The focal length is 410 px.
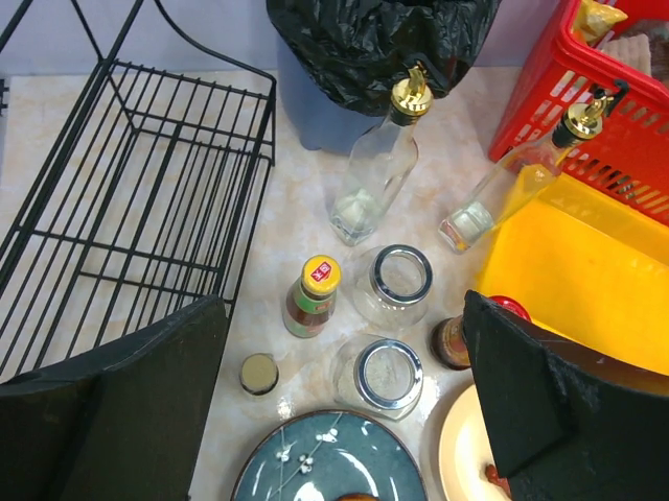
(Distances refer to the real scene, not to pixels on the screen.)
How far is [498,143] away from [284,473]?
1.751ft

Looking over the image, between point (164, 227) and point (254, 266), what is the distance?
0.413 ft

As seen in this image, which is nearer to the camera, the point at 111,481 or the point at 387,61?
the point at 111,481

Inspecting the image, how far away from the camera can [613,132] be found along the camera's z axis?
0.497 metres

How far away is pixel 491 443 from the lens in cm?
12.0

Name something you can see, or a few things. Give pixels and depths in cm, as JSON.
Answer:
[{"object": "jar", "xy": [389, 372], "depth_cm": 41.0}, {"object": "sauce bottle", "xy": [312, 297], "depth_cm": 36.2}]

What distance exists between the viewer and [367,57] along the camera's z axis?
345 millimetres

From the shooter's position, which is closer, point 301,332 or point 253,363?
point 253,363

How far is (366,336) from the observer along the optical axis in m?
0.459

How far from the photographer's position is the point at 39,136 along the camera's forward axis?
54.7cm

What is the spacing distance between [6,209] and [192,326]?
1.780 feet

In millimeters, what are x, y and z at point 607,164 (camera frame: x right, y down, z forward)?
(362, -117, 546)

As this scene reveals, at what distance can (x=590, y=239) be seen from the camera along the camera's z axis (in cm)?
63.0

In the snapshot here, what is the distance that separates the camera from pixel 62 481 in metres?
0.068

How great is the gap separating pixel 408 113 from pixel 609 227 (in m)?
0.467

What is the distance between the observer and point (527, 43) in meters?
0.716

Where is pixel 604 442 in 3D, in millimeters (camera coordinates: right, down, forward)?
(44, 32, 67)

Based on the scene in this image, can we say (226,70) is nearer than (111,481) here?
No
